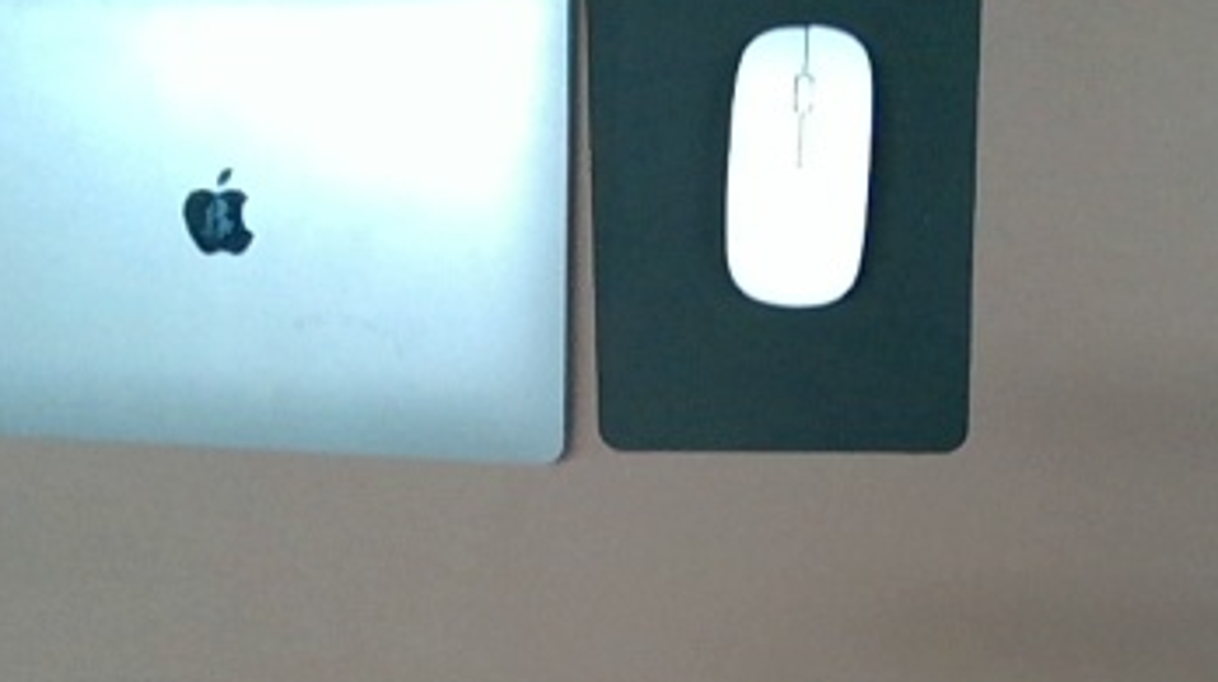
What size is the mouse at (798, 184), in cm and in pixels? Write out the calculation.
True size: about 11.5 cm
Edges: (792, 307), (806, 27)
Size in the image = sqrt((806 - 792)^2 + (307 - 27)^2) = 280 px
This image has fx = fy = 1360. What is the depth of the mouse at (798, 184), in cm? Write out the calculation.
Depth = focal length * true size / size in the image = 1360 * 11.5 / 280 = 55.9 cm
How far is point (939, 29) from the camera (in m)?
0.56
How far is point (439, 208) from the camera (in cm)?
57.5
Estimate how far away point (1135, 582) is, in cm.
61.6
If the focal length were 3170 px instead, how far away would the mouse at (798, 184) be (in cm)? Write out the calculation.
Depth = focal length * true size / size in the image = 3170 * 11.5 / 280 = 130.2 cm
